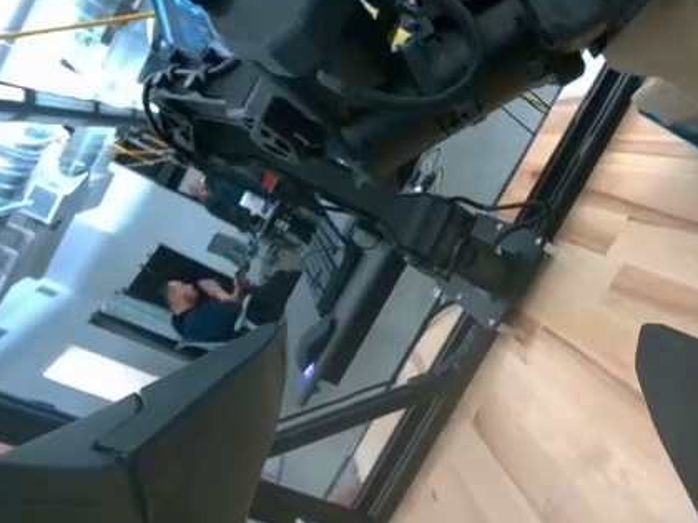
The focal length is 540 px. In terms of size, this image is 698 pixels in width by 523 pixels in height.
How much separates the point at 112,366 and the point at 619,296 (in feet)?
17.236

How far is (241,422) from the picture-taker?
0.281 feet

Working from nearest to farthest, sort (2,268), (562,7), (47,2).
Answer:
(562,7)
(47,2)
(2,268)

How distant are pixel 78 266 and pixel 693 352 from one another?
5.414m

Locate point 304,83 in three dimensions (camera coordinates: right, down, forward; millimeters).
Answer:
(-19, -80, 244)

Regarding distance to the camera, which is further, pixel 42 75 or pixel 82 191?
pixel 82 191

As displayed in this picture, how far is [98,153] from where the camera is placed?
4888 mm

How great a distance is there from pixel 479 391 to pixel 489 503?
0.134m

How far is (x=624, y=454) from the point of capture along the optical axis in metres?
0.390

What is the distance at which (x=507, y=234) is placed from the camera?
2.044 ft

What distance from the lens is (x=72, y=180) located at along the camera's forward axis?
191.26 inches

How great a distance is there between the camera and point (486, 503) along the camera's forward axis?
513 mm

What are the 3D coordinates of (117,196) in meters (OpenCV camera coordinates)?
(-1.977, -0.564, 4.919)

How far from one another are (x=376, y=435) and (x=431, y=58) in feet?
2.047

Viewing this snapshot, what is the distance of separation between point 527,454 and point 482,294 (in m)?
0.211

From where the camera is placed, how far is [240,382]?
0.084m

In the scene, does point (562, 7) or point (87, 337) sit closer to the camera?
point (562, 7)

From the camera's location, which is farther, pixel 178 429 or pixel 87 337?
pixel 87 337

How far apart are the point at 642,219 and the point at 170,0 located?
0.999 m

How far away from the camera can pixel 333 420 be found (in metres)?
0.634

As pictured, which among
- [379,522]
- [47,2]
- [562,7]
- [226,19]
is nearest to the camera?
[562,7]

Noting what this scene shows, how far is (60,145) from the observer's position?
481.8 centimetres

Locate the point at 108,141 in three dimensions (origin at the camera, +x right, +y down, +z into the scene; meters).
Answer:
(-2.043, -1.036, 4.904)
